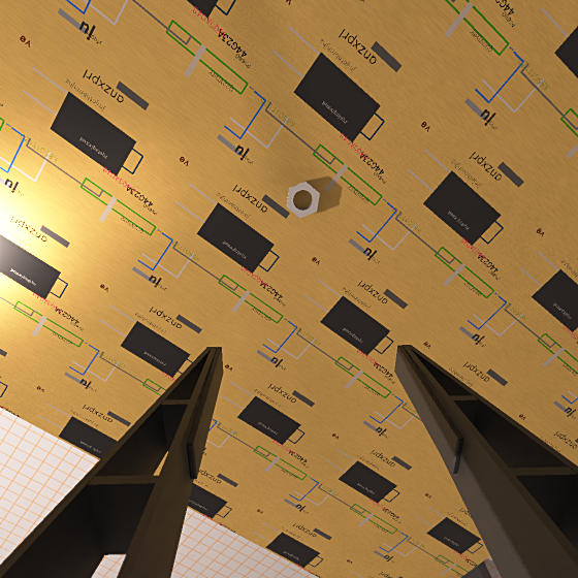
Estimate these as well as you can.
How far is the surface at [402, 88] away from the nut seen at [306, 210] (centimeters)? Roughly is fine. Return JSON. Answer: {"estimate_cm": 15}
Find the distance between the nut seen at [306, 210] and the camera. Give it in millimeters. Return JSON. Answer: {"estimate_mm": 376}
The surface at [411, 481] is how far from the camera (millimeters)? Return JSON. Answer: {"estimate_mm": 520}
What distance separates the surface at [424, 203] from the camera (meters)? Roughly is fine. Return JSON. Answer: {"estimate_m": 0.39}
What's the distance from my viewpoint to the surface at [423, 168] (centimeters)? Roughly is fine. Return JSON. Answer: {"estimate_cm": 38}
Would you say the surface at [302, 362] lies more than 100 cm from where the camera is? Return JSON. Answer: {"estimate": false}
